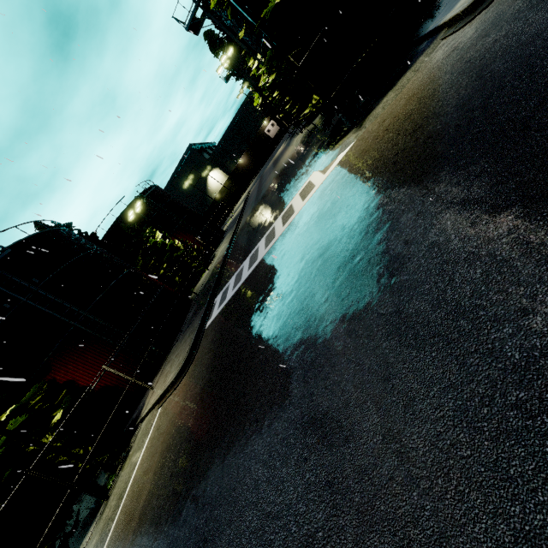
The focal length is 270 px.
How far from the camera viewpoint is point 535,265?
263 cm

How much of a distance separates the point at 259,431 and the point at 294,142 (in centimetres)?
3119

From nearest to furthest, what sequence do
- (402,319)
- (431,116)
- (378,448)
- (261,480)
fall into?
(378,448)
(402,319)
(261,480)
(431,116)

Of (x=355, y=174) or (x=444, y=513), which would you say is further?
(x=355, y=174)

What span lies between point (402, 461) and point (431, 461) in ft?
0.94

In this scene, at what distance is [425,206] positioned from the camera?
14.9 ft

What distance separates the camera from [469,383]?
8.31 feet

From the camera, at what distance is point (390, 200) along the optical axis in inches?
222

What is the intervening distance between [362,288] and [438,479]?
2.84 meters

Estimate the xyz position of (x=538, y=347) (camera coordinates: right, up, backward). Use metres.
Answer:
(2.18, -0.60, -2.26)

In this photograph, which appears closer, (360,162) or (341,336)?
(341,336)

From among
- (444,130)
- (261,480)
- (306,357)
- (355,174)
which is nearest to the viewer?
(261,480)

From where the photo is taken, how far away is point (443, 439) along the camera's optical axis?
8.06 ft

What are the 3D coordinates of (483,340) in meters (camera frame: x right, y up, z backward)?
(2.02, -0.64, -2.64)

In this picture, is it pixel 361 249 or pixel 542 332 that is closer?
pixel 542 332

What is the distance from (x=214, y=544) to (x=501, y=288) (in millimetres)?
5361

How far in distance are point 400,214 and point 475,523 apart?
14.2 ft

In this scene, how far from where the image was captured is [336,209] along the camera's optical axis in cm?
802

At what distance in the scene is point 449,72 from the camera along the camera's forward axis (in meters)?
6.74

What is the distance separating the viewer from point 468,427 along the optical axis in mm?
2348

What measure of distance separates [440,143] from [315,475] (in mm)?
5985

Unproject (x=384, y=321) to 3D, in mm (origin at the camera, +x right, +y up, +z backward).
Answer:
(1558, -673, -3881)

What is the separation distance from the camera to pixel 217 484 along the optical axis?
5117 millimetres
